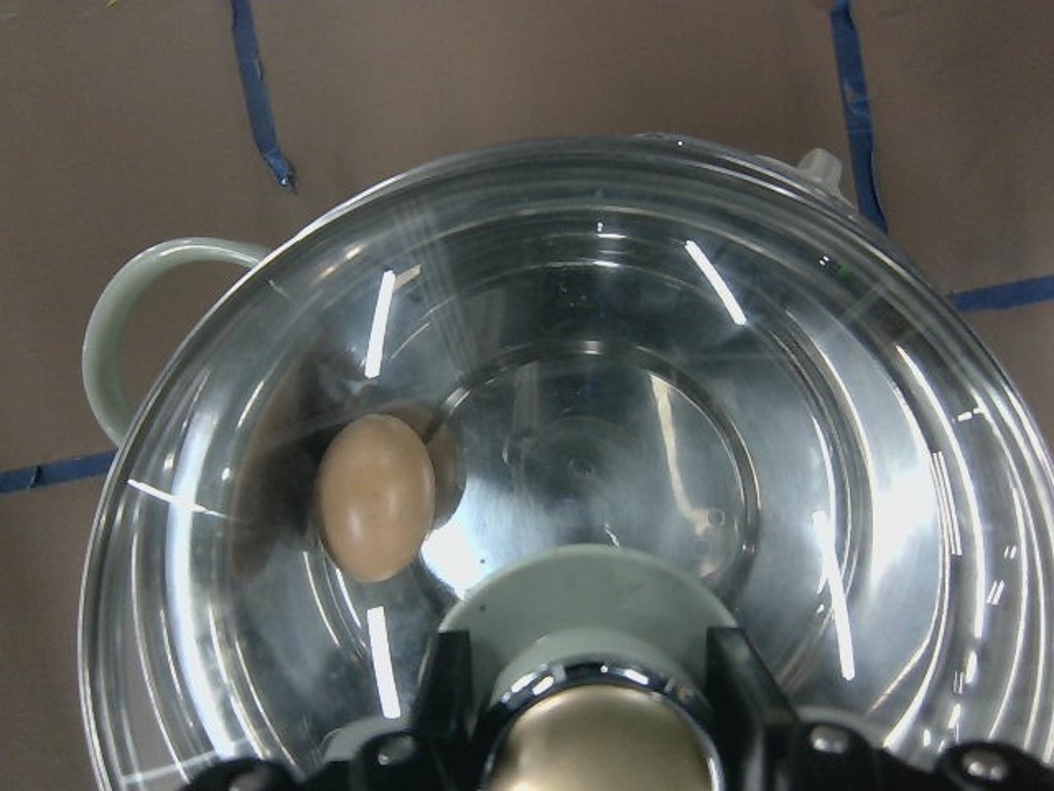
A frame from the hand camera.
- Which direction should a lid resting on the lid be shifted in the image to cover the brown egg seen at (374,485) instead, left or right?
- Left
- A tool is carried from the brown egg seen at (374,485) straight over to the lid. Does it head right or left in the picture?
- Right
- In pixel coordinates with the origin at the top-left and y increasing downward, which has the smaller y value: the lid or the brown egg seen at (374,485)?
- The lid
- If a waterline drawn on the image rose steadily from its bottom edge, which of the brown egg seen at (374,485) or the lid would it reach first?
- The brown egg
